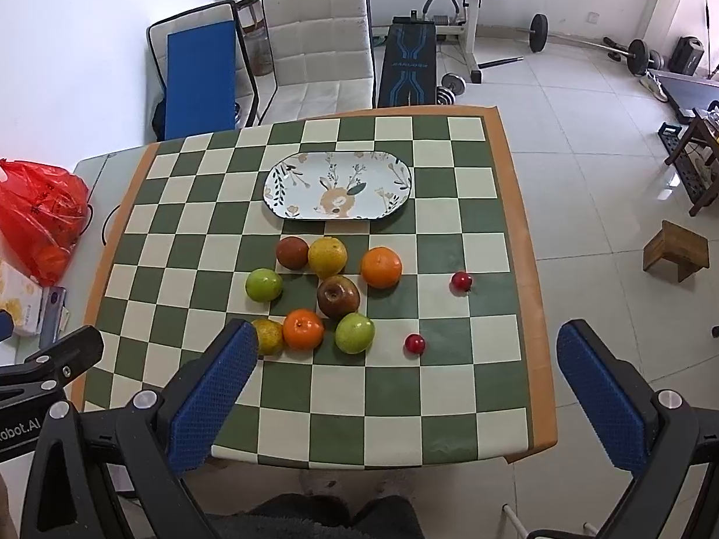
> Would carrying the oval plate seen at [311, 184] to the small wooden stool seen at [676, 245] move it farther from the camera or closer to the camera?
farther
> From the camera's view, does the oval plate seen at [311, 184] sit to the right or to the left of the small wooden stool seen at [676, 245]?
left
